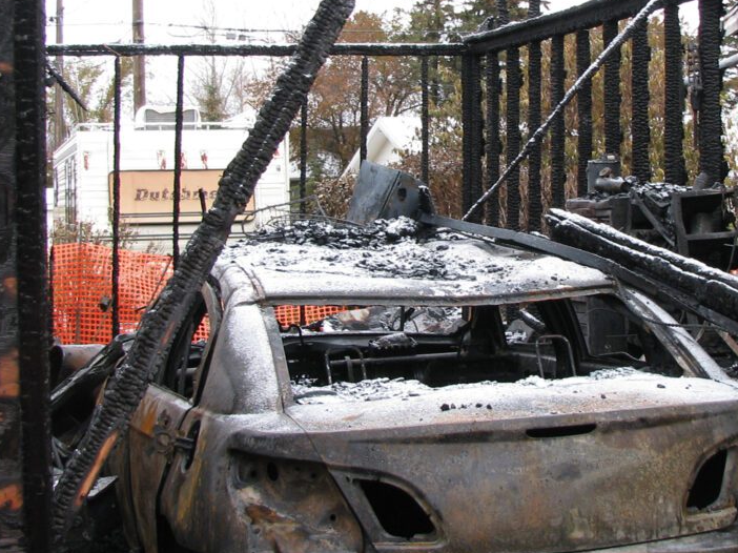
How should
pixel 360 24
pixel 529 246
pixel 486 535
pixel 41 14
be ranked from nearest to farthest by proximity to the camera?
1. pixel 41 14
2. pixel 486 535
3. pixel 529 246
4. pixel 360 24

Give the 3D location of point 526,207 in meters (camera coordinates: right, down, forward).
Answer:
(1.34, -0.59, 9.41)

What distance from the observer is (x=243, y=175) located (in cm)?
258

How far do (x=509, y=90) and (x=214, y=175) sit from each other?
15060mm

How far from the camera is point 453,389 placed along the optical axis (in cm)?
398

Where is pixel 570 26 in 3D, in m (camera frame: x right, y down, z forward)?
(1.45, -1.80, 7.86)

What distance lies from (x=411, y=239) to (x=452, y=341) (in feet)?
1.88

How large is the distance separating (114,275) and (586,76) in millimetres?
3480

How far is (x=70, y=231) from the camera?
79.4 ft

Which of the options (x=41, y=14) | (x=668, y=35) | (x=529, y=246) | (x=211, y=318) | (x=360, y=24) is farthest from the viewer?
(x=360, y=24)

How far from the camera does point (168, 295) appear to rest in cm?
260

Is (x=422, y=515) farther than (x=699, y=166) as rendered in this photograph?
No

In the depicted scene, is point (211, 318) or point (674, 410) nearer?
point (674, 410)

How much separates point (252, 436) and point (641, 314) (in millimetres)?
1783

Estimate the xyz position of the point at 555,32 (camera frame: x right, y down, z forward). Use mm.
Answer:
(1372, -1799, 8053)

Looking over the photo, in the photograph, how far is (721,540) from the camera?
3.56 metres

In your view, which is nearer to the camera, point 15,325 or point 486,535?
point 15,325

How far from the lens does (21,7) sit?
2.48 m

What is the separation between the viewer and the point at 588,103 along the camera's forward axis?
794 centimetres

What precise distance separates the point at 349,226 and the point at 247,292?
225cm

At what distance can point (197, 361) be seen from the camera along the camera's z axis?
6128 mm

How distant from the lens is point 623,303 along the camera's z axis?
4611mm

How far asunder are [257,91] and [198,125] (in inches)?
426
